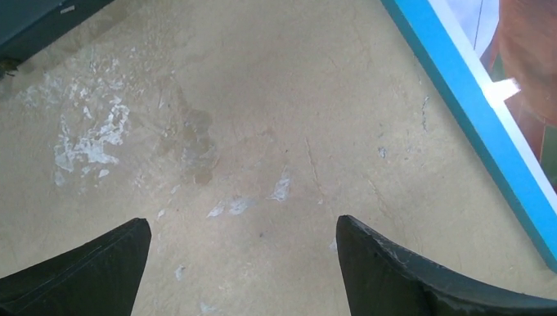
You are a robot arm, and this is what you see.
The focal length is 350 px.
Question: In terms of depth, which comes first from the camera: the spot at (70, 82) or the spot at (448, 118)? Tell me briefly.
Answer: That would be the spot at (70, 82).

Question: Roughly how far is the spot at (154, 141) from the spot at (448, 118) in the actual scene? Round it. Tell me briefly.
Answer: Estimated: 24 centimeters.

Question: How far is the spot at (491, 102) from where the picture was taken? Round it. Tell me briefly.
Answer: The camera is 30 centimeters from the spot at (491, 102).

